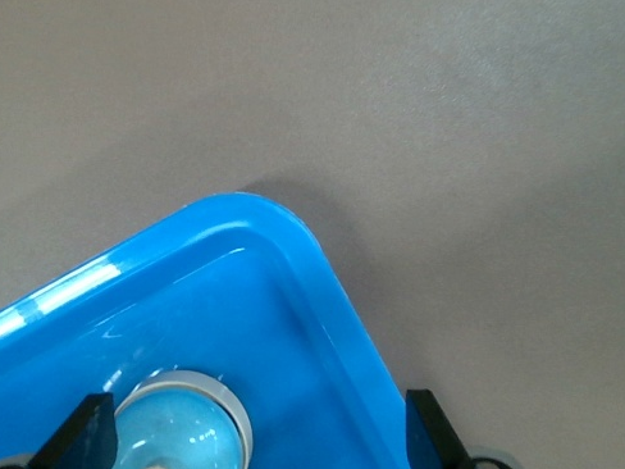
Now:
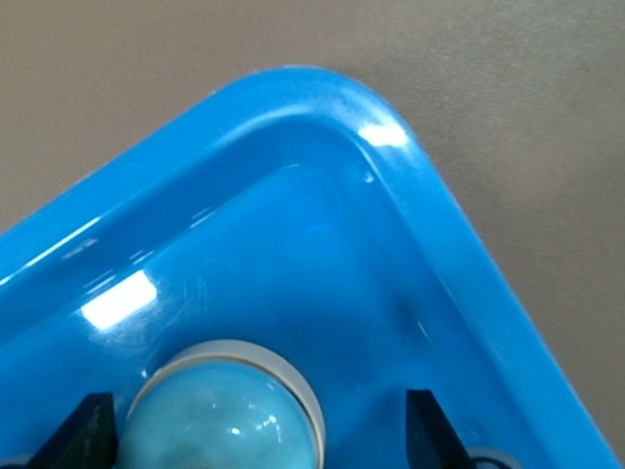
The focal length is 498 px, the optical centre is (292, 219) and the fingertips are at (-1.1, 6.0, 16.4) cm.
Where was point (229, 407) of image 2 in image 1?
[182, 422]
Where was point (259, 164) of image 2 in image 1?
[214, 251]
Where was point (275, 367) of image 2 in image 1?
[216, 392]
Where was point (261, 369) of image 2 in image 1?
[206, 395]
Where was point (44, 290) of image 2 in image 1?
[53, 329]
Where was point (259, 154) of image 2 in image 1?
[214, 246]
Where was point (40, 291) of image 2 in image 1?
[50, 330]
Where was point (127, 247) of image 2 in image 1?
[117, 301]
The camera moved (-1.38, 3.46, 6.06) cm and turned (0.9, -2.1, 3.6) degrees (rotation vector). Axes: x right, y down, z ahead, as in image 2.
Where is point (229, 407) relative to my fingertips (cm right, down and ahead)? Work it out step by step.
Same point in image 1: (182, 422)
Lens distortion: small
Corrected for the turn = (182, 422) rotated by (-0.9, 2.1, -3.6) degrees = (213, 436)
Disparity in y = 436 - 407 = 29 px
Pixels from centre = 436 - 219 = 217 px
Depth = (focal length * move down - pixels from centre * move ahead) / disparity = (498 * 3.46 - 217 * 6.06) / 29 = (1723.08 - 1315.02) / 29 = 408.06 / 29 = 14.1 cm
Right of the camera = (x - centre x) * depth / focal length = (229 - 292) * 14.1 / 498 = -1.8 cm
Down from the camera = (y - centre y) * depth / focal length = (407 - 219) * 14.1 / 498 = 5.3 cm
From the fingertips = (right, down, depth) - fingertips = (-1.8, 5.3, 14.1) - (-1.1, 6.0, 16.4) = (-0.7, -0.7, -2.3) cm
Between the fingers? maybe
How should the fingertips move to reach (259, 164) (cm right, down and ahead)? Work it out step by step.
Same point in image 1: (214, 251)
Lens distortion: small
Corrected for the turn = (214, 251) rotated by (-0.9, 2.1, -3.6) degrees = (235, 263)
Disparity in y = 263 - 164 = 99 px
Pixels from centre = 263 - 219 = 44 px
Depth = (focal length * move down - pixels from centre * move ahead) / disparity = (498 * 3.46 - 44 * 6.06) / 99 = (1723.08 - 266.64) / 99 = 1456.44 / 99 = 14.7 cm
Right of the camera = (x - centre x) * depth / focal length = (259 - 292) * 14.7 / 498 = -1.0 cm
Down from the camera = (y - centre y) * depth / focal length = (164 - 219) * 14.7 / 498 = -1.6 cm
From the fingertips = (right, down, depth) - fingertips = (-1.0, -1.6, 14.7) - (-1.1, 6.0, 16.4) = (0.1, -7.6, -1.7) cm
Between the fingers? no
